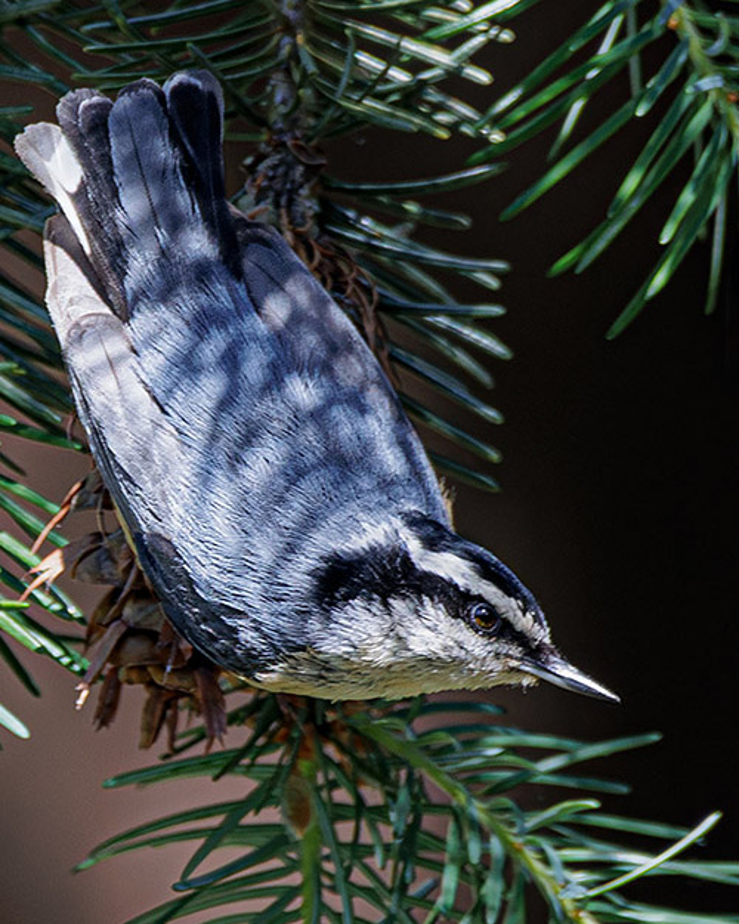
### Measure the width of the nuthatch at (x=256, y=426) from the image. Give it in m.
0.037 m

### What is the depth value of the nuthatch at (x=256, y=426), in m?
0.231 m

